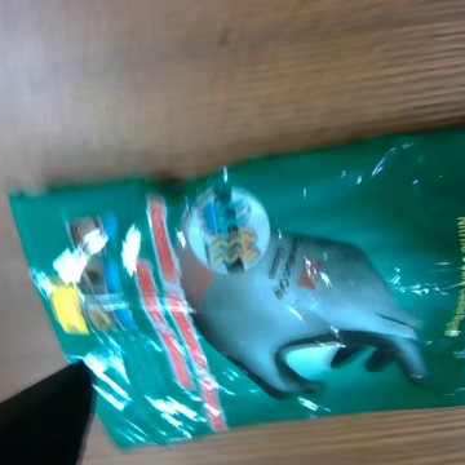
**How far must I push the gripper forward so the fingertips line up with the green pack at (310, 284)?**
6.7 centimetres

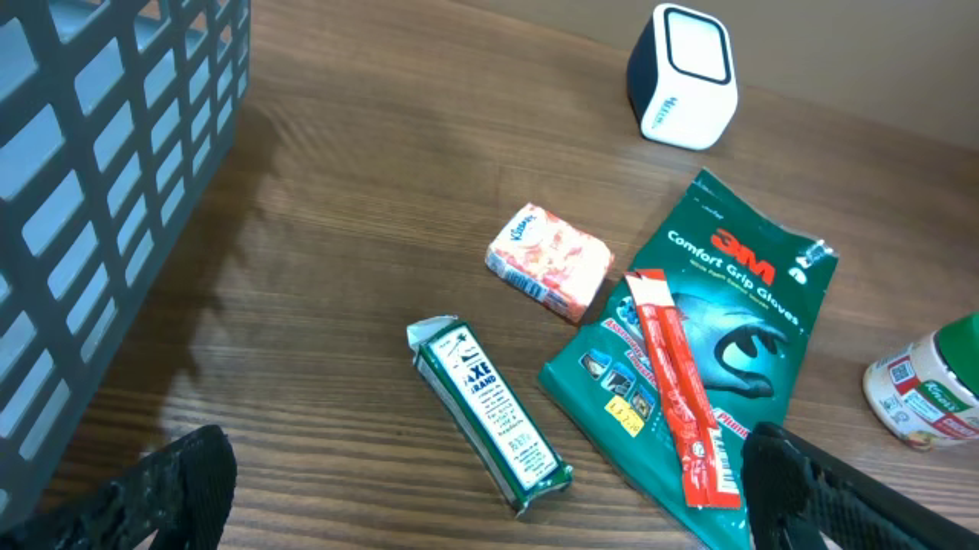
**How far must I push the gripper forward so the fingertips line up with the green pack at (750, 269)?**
27.7 centimetres

